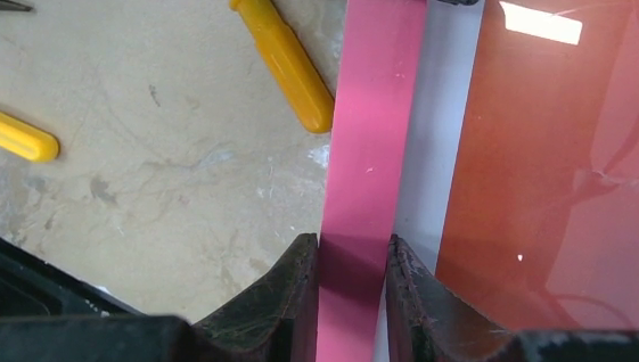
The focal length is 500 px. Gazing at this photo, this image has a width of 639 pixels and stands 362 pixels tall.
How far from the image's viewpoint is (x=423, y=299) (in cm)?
9.3

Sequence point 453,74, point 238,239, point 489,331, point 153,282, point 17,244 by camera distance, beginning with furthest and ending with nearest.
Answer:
1. point 17,244
2. point 153,282
3. point 238,239
4. point 453,74
5. point 489,331

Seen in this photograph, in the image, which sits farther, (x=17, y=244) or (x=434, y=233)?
(x=17, y=244)

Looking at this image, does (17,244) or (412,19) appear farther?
(17,244)

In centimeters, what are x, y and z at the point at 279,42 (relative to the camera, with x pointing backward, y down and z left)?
(-21.9, -6.1, 1.7)

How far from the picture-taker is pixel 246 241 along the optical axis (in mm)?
272

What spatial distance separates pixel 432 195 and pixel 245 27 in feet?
0.448

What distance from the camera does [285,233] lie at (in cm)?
26.0

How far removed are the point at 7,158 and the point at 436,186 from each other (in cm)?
31.3

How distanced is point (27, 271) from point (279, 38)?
0.271m

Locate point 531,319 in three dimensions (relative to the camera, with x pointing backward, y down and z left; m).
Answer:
(-0.161, 0.046, -0.071)

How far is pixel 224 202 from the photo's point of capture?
0.894 feet

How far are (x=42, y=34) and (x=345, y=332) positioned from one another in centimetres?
27.2

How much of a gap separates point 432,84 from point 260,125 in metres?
0.123

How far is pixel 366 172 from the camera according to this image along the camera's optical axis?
0.133m

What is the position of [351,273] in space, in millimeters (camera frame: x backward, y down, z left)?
(-138, 26, -9)

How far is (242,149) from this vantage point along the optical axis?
25.9 cm

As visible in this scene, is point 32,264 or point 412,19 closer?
point 412,19

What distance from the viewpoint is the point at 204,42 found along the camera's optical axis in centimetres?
25.4

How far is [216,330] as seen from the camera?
7.9cm

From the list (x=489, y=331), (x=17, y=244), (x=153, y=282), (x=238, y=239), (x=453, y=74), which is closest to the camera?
(x=489, y=331)

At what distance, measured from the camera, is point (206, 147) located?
26.9 centimetres
